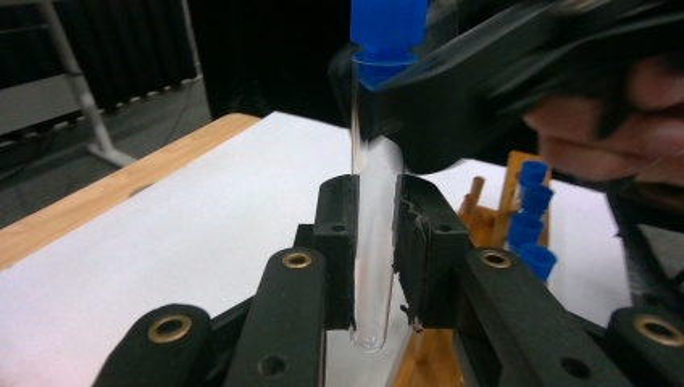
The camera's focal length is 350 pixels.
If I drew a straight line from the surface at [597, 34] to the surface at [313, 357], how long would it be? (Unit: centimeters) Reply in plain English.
Straight-line distance, the surface at [597, 34] to the surface at [313, 357]: 8.9 cm.
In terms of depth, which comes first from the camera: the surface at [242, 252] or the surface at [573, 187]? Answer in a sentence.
Out of the surface at [242, 252] and the surface at [573, 187], closest to the camera is the surface at [242, 252].
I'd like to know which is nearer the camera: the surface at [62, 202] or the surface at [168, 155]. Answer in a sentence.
The nearer to the camera, of the surface at [62, 202] and the surface at [168, 155], is the surface at [62, 202].
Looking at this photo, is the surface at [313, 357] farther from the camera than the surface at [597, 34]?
no
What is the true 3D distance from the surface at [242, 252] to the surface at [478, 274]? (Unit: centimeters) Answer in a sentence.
A string stretched from the surface at [242, 252] to the surface at [478, 274] would measure 29.9 cm.
